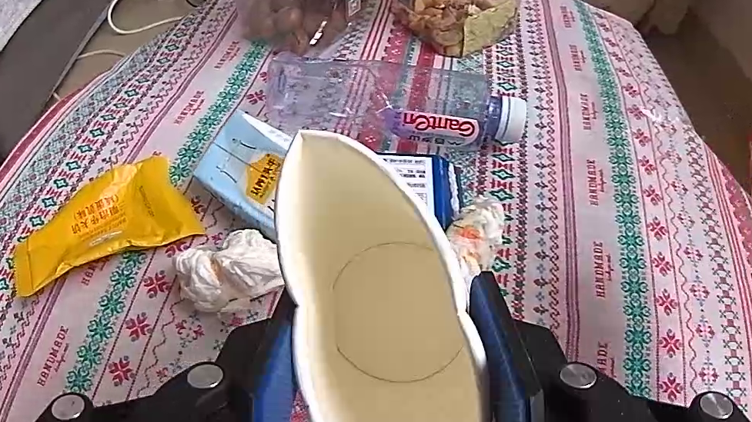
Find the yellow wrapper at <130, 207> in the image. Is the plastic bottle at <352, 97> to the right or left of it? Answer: right
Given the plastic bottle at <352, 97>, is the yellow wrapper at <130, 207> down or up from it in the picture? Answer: down
